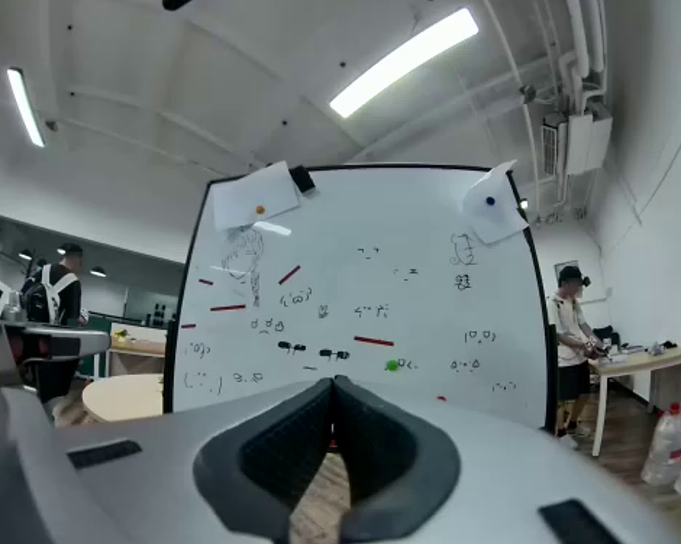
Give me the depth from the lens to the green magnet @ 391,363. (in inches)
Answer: Approximately 20.9 in.
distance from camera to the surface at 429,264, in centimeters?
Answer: It's 60.0 cm away.
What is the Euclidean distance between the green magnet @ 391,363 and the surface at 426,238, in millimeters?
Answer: Around 373 mm, point to point.
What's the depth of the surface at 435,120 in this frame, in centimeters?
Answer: That's 202.5 cm.
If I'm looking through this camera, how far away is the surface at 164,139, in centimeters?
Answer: Depth: 211.0 cm.
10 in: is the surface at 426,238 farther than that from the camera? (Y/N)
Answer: Y
